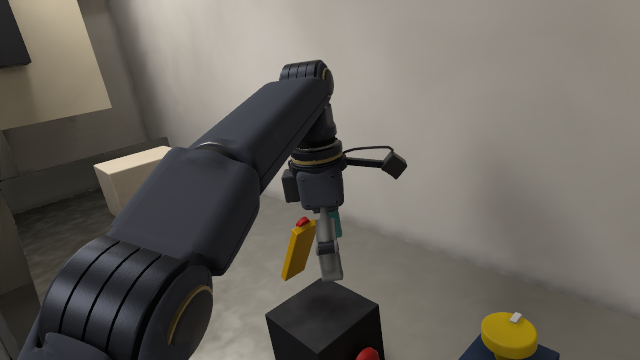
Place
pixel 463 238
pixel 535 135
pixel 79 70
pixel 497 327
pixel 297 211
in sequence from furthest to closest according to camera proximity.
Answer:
1. pixel 79 70
2. pixel 297 211
3. pixel 463 238
4. pixel 535 135
5. pixel 497 327

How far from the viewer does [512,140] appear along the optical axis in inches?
31.22

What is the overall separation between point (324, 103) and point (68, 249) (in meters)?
1.34

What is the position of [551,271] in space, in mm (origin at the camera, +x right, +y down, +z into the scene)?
(502, 198, 824)

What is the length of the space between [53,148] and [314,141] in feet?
8.02

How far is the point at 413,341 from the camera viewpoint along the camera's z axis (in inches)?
28.33

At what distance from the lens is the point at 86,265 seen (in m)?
0.19

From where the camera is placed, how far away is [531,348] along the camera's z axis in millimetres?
493

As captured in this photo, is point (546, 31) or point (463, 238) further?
point (463, 238)

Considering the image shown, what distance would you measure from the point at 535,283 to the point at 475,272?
0.13m

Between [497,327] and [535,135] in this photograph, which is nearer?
[497,327]

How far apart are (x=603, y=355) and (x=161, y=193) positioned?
0.75 m

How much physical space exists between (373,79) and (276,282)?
58.8 cm

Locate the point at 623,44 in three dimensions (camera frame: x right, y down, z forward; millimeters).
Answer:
(489, -218, 611)

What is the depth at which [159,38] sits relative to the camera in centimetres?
195.5

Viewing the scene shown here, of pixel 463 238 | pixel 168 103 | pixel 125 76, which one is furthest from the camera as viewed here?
pixel 125 76

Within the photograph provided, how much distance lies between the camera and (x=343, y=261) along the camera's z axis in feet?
3.33

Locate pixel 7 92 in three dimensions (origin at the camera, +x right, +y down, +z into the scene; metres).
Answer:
(-1.364, -0.382, 1.657)

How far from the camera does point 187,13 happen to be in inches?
64.88

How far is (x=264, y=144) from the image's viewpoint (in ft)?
0.92

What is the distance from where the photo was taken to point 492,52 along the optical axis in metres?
0.77

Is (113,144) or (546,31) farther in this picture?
(113,144)

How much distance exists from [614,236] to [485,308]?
272 mm
